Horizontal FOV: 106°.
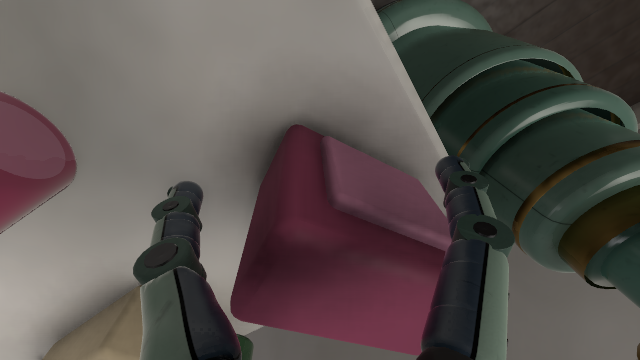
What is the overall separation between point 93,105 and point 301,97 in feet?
0.33

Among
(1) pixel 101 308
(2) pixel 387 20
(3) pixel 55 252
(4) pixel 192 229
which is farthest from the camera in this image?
(2) pixel 387 20

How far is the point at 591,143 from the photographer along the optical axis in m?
0.25

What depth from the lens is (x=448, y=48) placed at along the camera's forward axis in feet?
1.38

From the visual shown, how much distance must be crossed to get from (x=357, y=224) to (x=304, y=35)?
8.5cm

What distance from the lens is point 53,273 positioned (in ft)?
0.59

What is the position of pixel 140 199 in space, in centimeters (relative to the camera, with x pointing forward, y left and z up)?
(14.8, 10.9, -1.2)

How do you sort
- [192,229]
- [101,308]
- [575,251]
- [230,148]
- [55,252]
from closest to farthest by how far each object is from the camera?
[192,229] → [230,148] → [55,252] → [101,308] → [575,251]

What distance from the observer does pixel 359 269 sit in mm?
69

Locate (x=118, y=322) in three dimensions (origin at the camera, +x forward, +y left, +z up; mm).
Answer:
(164, 137, -97)

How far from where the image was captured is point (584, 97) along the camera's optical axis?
276mm

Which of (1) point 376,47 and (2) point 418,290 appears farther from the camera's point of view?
(1) point 376,47

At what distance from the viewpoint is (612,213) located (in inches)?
8.68

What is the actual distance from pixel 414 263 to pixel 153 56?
134 mm

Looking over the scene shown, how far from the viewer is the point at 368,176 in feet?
0.32

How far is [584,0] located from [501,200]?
91.9 cm

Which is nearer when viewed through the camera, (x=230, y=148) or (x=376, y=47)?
(x=376, y=47)

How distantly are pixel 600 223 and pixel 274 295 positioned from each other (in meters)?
0.31

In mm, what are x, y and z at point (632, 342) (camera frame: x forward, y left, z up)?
(591, -763, -397)

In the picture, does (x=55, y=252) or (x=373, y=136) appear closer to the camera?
(x=373, y=136)

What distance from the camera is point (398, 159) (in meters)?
0.14

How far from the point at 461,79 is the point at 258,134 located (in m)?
0.36

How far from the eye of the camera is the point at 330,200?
3.01 inches
